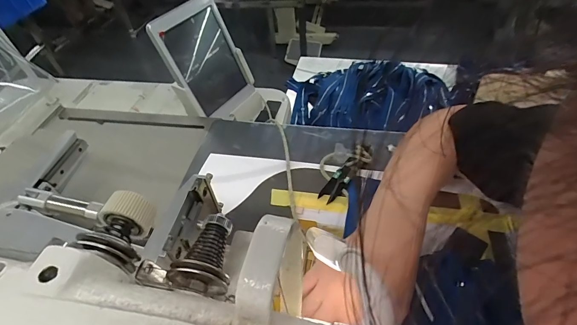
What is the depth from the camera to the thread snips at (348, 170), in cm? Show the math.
Edges: (371, 148), (326, 203)
Real span across the line of sight ≈ 9.3 cm
Span in the image = √((371 − 326)² + (203 − 148)²) = 71 px
Focal length ≈ 330 px
Distance = focal length × real span / span in the image = 330 × 9.3 / 71 = 43.2 cm
